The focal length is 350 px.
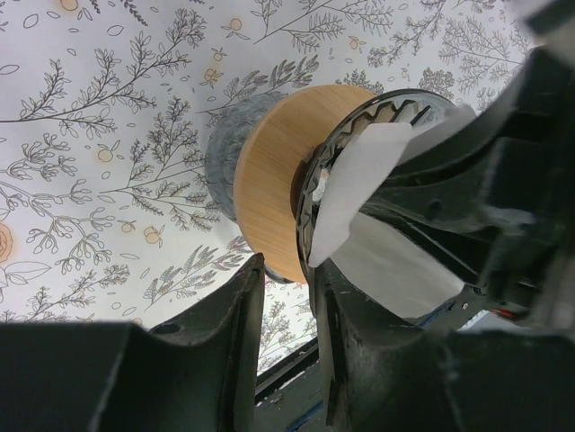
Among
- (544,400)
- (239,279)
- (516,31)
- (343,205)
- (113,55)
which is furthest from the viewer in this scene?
(516,31)

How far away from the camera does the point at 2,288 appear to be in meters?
0.238

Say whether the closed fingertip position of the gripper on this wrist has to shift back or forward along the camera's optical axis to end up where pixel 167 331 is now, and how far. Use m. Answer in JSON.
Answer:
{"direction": "back", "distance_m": 0.078}

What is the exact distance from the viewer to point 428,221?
125mm

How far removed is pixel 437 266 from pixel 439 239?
14 mm

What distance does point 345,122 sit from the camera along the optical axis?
141 mm

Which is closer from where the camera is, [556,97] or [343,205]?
[556,97]

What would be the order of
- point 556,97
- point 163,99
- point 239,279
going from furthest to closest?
point 163,99, point 239,279, point 556,97

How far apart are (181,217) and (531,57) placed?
0.247m

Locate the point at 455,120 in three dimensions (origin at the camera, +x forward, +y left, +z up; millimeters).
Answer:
(131, -61, 36)

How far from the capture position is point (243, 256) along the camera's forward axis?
1.028 feet

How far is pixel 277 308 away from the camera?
1.132 ft

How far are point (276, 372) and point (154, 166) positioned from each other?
0.241 meters

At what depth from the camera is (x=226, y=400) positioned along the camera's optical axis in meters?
0.066

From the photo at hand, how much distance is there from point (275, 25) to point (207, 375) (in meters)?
0.282

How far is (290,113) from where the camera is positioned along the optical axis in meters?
0.183

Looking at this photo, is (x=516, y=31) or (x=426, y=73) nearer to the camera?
(x=426, y=73)

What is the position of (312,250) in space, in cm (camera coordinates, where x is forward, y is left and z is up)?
(15.4, -0.8, -1.5)

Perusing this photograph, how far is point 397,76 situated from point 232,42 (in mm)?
164

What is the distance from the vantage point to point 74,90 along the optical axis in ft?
0.745

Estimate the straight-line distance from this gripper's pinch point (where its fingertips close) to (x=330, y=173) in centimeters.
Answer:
4.3

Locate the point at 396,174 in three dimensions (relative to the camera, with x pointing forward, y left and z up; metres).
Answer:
(0.152, -0.045, 0.019)

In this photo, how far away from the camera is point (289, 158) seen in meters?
0.187

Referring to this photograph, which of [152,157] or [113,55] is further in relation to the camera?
[152,157]

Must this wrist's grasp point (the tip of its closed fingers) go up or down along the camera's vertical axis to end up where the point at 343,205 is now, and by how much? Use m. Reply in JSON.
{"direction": "up", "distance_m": 0.024}

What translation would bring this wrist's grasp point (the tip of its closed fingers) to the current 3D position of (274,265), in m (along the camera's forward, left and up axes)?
(0.053, 0.009, -0.008)

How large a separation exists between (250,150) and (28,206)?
166mm
